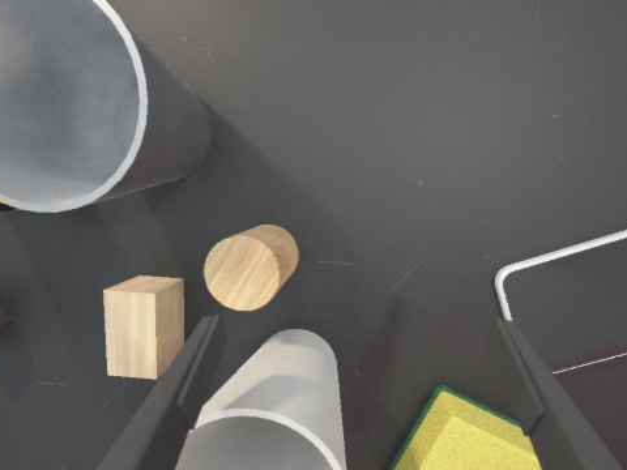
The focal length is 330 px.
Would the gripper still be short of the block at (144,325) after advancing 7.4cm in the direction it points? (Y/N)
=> N
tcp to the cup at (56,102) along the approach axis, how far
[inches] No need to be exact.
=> About 4in, forward only.
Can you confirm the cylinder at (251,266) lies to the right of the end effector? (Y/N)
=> N
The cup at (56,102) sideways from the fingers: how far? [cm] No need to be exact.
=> Maybe 16cm left.
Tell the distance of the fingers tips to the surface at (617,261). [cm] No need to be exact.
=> 17cm from the fingertips.
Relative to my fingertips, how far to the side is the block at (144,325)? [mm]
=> It's 122mm left.
